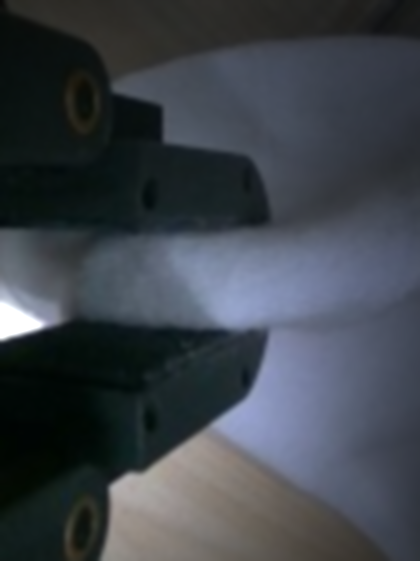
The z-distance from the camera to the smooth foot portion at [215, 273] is 85 millimeters.
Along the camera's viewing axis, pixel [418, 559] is 136 millimeters out.
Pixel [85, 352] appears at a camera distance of 78 millimeters.
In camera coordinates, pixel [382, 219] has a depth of 87 millimeters.
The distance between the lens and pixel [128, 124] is 78 millimeters.
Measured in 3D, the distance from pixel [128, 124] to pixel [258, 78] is 30 millimeters.
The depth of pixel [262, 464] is 151 millimeters.
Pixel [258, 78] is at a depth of 102 millimeters.
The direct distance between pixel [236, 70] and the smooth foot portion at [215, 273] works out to 32 millimeters.
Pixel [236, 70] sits 102 millimeters from the camera.
